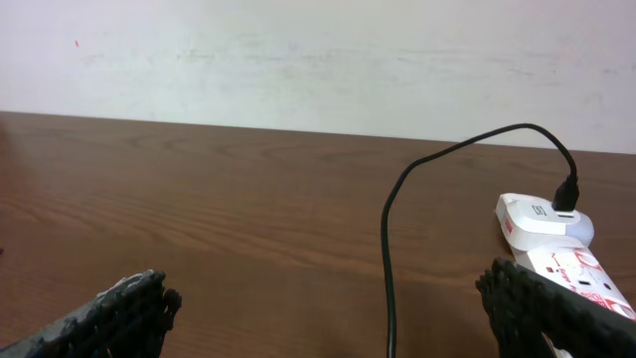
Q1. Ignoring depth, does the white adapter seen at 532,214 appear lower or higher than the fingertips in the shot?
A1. Higher.

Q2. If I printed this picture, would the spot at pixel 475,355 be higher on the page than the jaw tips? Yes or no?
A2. No.

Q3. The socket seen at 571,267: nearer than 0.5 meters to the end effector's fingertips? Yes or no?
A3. Yes.

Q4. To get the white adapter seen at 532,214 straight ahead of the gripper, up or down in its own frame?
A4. Down.

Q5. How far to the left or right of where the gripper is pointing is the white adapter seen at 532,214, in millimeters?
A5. Right: 202 millimeters.

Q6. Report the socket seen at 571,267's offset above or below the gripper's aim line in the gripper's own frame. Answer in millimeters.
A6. Down: 119 millimeters.

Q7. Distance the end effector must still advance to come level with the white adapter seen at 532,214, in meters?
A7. About 0.188 meters.

